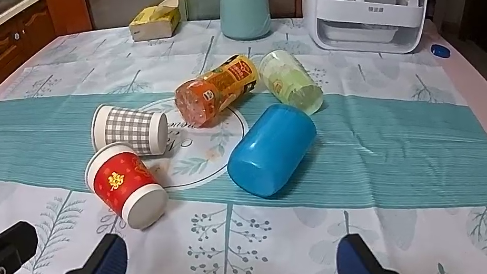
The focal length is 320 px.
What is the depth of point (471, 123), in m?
0.425
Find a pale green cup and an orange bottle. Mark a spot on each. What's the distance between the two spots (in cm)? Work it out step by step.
Pale green cup: pixel (291, 80), depth ≈ 43.5 cm
Orange bottle: pixel (218, 96), depth ≈ 43.8 cm
Difference across the image ≈ 10.5 cm
Depth difference = 43.8 - 43.5 = 0.3 cm
Distance = √(difference across the image² + depth difference²) = √(10.5² + 0.3²) = 10.5 cm
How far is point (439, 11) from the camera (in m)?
2.564
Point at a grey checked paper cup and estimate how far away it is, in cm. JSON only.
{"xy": [131, 129], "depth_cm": 37.7}
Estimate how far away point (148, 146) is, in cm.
38.5
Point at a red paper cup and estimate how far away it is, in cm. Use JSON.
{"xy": [126, 184], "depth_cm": 30.6}
